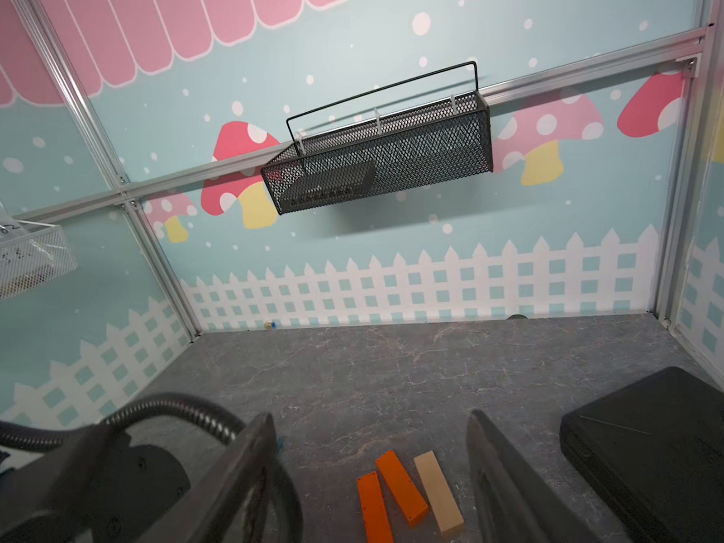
Would you say the point at [370, 63] is behind the pale tan block at pixel [438, 493], depth-wise, from the camera's view? Answer: Yep.
How far back from the lens is the point at [255, 56]? [cm] Reply in plain English. Answer: From the lens, the point at [255, 56] is about 61.5cm away.
What is the distance between the camera and the point at [393, 398]? [cm] Reply in plain English. Answer: The point at [393, 398] is at a depth of 56.0cm.
Report the depth value at the point at [173, 83]. [cm] Reply in plain English. Answer: From the viewpoint of this photo, the point at [173, 83] is 68.4cm away.
Depth reading at the point at [519, 314]? [cm] Reply in plain English. Answer: The distance between the lens and the point at [519, 314] is 72.2cm.
